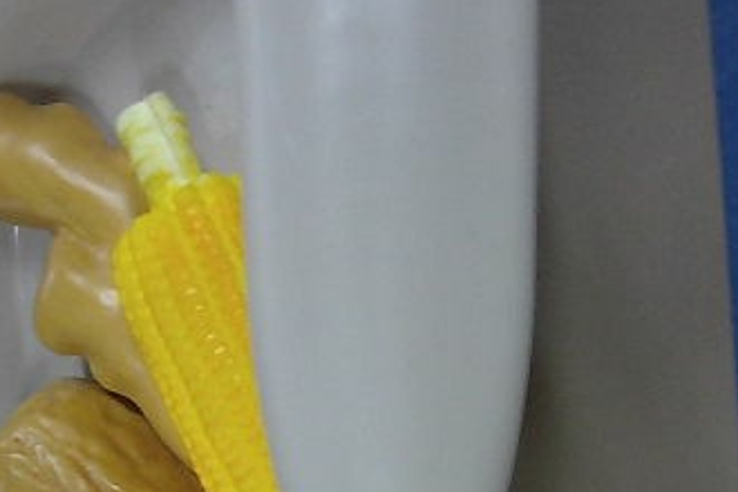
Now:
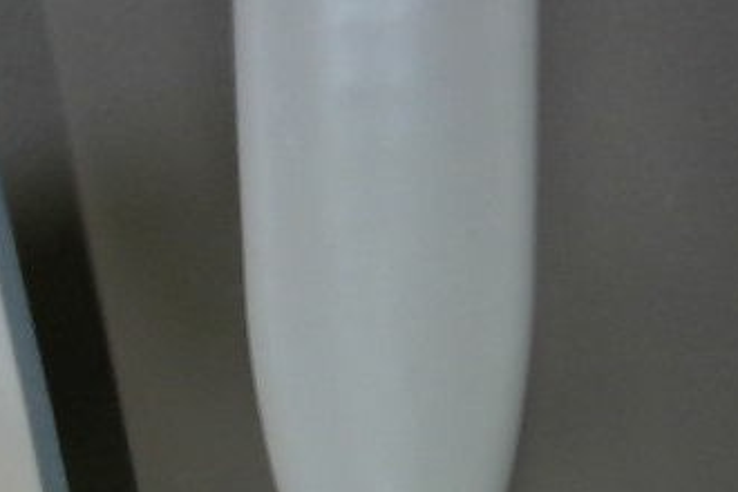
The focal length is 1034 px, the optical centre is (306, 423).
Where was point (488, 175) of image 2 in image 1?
moved
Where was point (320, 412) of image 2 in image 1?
moved
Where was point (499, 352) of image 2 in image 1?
moved
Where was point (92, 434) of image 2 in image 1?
hidden
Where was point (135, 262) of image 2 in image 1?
hidden
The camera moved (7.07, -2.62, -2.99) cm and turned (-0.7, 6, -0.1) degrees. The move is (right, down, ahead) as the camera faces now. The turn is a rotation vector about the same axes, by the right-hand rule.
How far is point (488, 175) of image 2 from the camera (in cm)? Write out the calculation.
In image 1: it moved, so can't triangulate
Estimated depth: about 11.4 cm
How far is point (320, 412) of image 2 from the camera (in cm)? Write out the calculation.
In image 1: it moved, so can't triangulate
Estimated depth: about 11.6 cm
